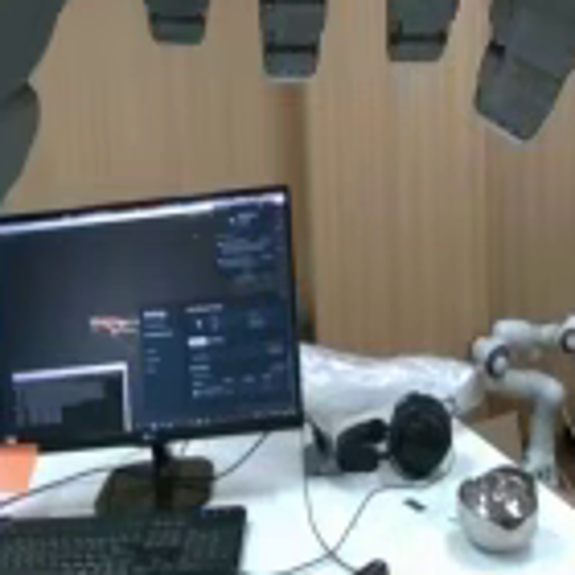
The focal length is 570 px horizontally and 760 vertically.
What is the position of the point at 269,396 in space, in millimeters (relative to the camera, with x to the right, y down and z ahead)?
(-34, 144, 998)

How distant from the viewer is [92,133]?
2.606 metres

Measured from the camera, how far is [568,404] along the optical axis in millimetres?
3038

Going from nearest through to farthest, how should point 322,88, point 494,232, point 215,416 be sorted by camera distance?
point 215,416, point 322,88, point 494,232

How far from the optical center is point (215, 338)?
3.275 feet

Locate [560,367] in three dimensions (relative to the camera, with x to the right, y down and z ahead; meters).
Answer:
(1.463, 0.323, 3.074)

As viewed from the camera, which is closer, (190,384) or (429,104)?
(190,384)

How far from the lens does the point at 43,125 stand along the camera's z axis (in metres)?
2.561

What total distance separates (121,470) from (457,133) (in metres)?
2.016

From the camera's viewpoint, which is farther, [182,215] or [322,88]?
[322,88]

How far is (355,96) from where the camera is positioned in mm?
2497

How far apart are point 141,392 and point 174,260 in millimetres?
185

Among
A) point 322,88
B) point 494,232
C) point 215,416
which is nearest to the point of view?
point 215,416

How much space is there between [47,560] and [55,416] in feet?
0.718

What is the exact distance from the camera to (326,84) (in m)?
2.480

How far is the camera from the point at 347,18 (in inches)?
97.91

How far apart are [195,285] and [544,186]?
2.549 meters

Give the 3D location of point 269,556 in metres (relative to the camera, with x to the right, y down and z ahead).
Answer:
(-0.027, 0.293, 0.818)

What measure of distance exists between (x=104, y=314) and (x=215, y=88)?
1.860m

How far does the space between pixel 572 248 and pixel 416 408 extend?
7.968 ft

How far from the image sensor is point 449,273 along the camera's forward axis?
8.537ft

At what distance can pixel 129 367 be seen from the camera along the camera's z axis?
38.93 inches
